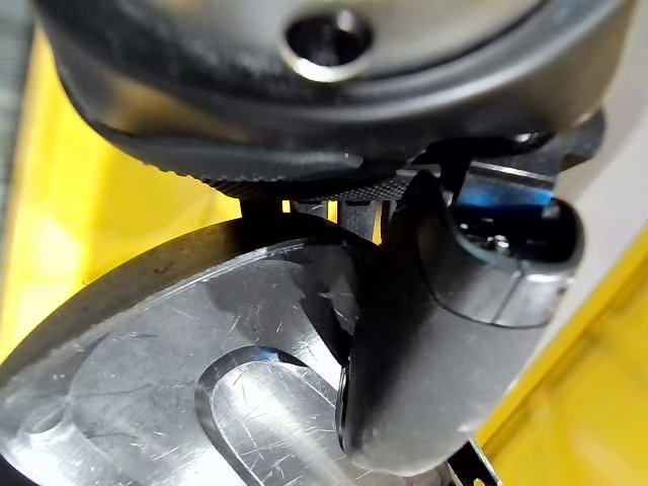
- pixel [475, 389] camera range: 69 millimeters.
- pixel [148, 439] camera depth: 113 millimeters.
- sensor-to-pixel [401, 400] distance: 76 millimeters.
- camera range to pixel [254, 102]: 46 millimeters.
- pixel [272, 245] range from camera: 85 millimeters.
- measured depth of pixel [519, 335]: 60 millimeters.
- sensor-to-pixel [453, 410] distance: 74 millimeters.
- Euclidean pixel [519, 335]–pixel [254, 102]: 63 millimeters.
